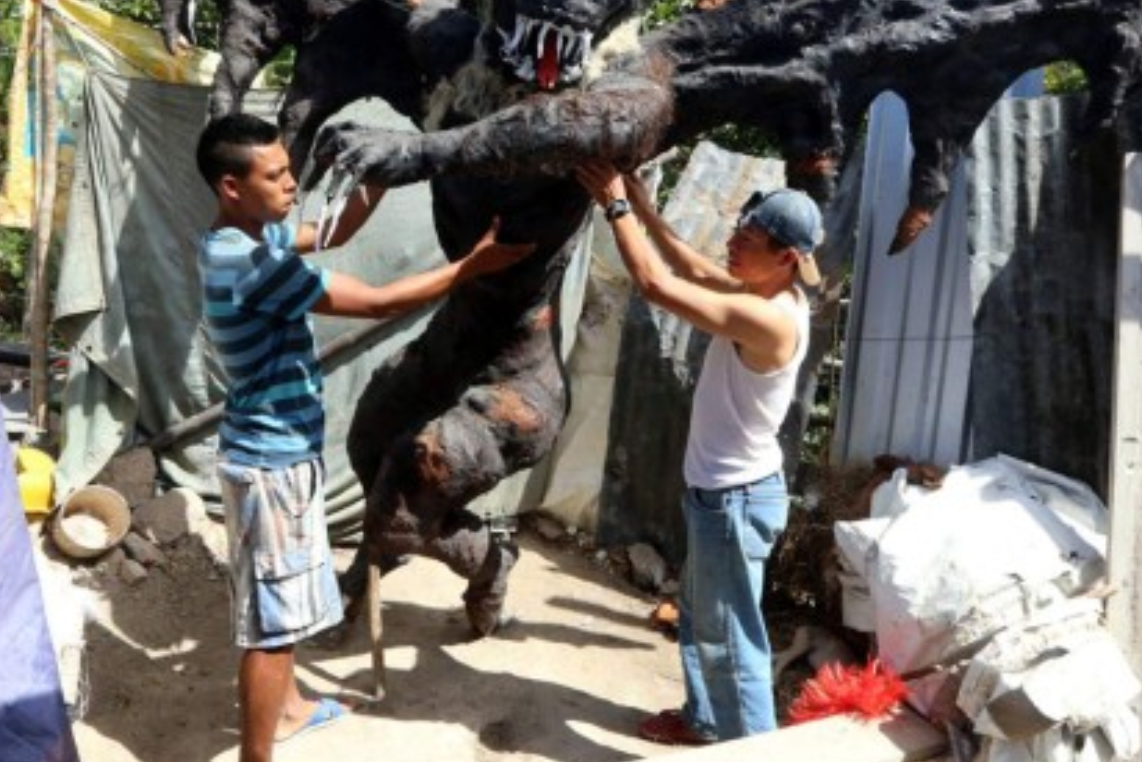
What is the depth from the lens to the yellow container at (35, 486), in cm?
482.0
